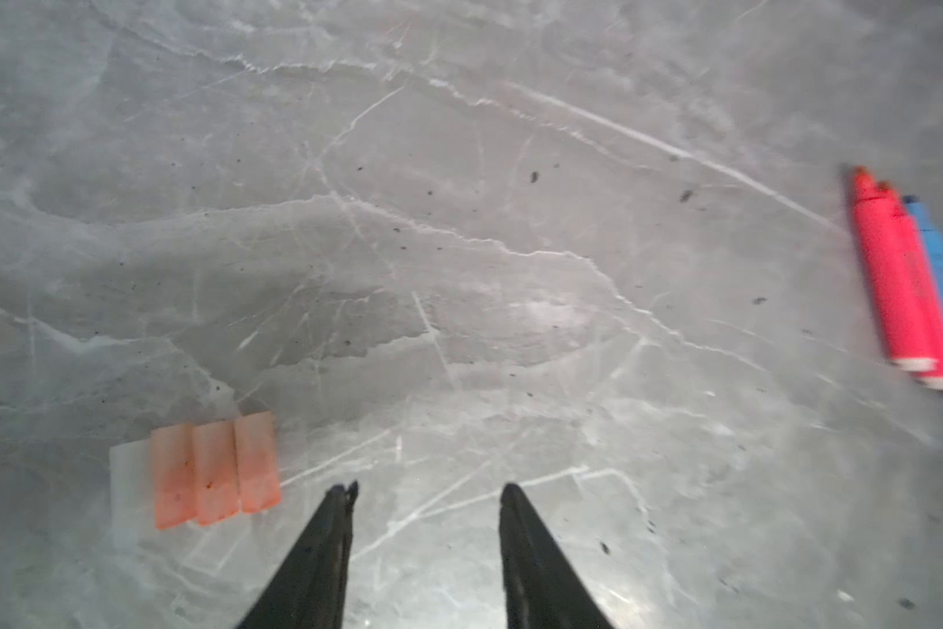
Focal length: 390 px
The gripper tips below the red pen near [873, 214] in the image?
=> Yes.
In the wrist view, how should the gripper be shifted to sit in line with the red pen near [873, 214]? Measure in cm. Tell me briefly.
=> The move is 28.2 cm right and 1.8 cm up.
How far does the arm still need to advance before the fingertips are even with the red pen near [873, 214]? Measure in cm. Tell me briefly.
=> Around 17.0 cm to go.
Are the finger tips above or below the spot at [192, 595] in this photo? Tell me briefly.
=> The finger tips appear above the spot at [192, 595] in the photo.
